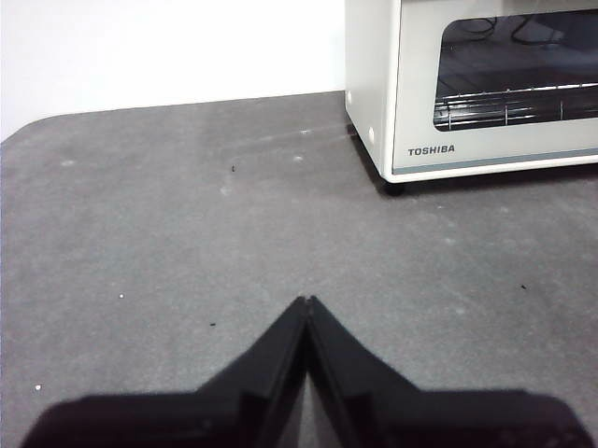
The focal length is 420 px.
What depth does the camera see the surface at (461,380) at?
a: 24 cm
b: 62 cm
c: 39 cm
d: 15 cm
a
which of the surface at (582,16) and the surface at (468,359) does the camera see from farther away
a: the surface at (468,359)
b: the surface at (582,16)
b
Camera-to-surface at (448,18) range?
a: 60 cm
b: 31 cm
b
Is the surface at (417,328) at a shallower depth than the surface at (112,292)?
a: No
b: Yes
b
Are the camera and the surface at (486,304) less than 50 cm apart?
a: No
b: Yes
b
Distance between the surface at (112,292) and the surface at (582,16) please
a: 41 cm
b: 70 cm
a
